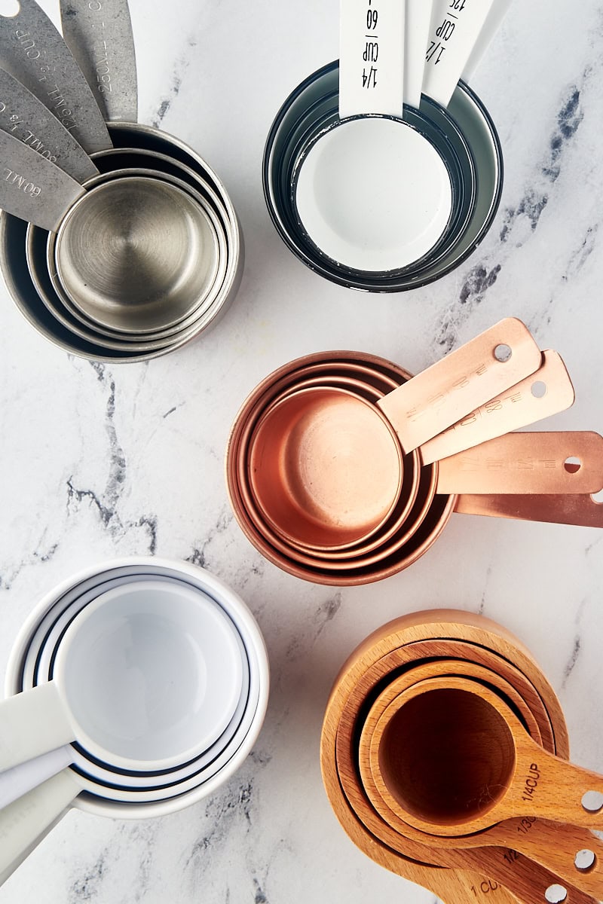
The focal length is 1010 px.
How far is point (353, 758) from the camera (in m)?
0.35
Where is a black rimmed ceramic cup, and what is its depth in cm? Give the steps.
Pixel: (445, 138)
Edge pixels: (263, 163), (500, 193)
Size in pixels = sqrt((500 - 263)^2 + (193 - 163)^2) = 239 px
Actual size ≈ 9.1 cm
Distance from the camera = focal length * actual size / size in pixels = 1010 * 9.1 / 239 = 38.5 cm
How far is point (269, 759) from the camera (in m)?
0.41
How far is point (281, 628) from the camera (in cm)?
41.2
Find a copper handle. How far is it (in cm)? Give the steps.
Pixel: (460, 383)
Edge pixels: (393, 426), (531, 335)
Size in pixels = sqrt((531 - 393)^2 + (426 - 335)^2) = 165 px
Actual size ≈ 5.8 cm
Distance from the camera = focal length * actual size / size in pixels = 1010 * 5.8 / 165 = 35.5 cm
